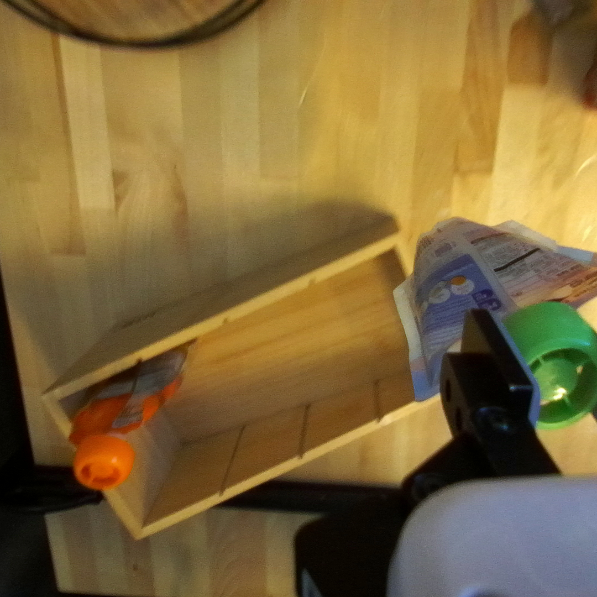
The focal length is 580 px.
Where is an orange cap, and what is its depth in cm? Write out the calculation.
Location: (104, 456)
Edge pixels: (75, 456), (131, 469)
Span in the image = √((131 - 75)² + (469 - 456)²) = 57 px
True span ≈ 3.1 cm
Distance from the camera = focal length · true span / span in the image = 580 · 3.1 / 57 = 31.5 cm
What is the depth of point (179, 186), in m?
0.438
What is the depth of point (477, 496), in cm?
7.9
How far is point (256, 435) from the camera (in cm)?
47.0
